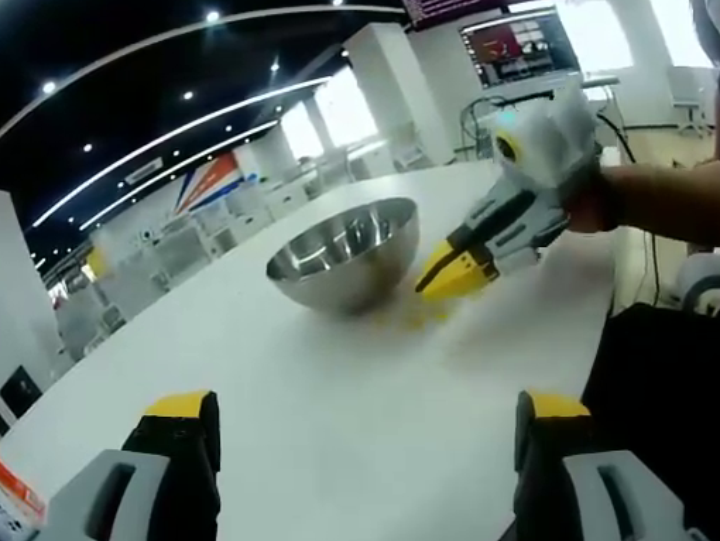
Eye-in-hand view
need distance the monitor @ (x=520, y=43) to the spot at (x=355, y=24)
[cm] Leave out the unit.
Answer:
239.4
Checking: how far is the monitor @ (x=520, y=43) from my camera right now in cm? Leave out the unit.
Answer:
257.0
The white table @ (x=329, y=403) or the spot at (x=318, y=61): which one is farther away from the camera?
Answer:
spot at (x=318, y=61)
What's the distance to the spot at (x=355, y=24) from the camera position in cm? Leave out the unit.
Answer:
332.4
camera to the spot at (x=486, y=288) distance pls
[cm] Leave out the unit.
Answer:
28.8
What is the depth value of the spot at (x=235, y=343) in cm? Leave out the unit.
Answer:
41.0
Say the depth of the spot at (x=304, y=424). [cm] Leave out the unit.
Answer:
22.8
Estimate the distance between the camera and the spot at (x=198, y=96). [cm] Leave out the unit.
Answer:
348.4
